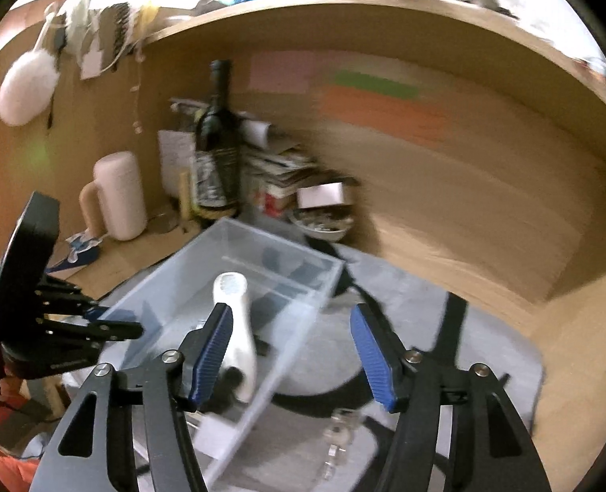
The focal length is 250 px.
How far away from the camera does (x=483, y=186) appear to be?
0.983 ft

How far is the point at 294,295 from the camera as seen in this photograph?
0.314m

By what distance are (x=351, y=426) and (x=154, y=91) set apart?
0.583 metres

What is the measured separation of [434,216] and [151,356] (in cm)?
44.9

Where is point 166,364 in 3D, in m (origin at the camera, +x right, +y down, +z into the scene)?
(-0.045, 0.039, 0.065)

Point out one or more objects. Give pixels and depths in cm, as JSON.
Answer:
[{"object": "mat", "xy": [493, 343], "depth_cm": 26.7}]

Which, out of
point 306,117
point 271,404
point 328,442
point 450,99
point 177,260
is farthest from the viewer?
point 306,117

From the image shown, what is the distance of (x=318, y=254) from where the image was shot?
275mm

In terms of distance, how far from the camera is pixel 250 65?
40.5 cm

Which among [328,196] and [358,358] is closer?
[358,358]

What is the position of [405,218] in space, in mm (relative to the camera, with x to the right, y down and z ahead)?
(179, -47, 400)

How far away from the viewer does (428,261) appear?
0.405 metres

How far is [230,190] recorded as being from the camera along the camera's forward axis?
13.93 inches

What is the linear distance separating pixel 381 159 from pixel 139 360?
445 millimetres

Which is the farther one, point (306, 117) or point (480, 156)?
point (306, 117)

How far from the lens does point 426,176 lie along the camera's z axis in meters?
0.348

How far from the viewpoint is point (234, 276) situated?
27.9cm

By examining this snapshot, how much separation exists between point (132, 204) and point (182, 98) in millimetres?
217
